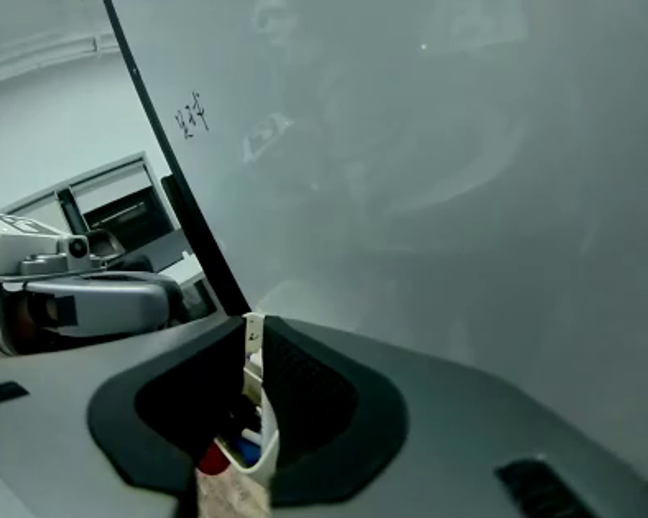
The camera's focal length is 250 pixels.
what is distance of the point at 127,221 to the camera
Give it in cm. Roughly is fine.
Approximately 173 centimetres.
The point at 209,28 further away than the point at 38,183? Write 1 for yes and 0 for no.
0
Work out how far the point at 453,282 is from the camera's viewpoint. Give it in cm. Roughly is fine.
Approximately 12 centimetres.
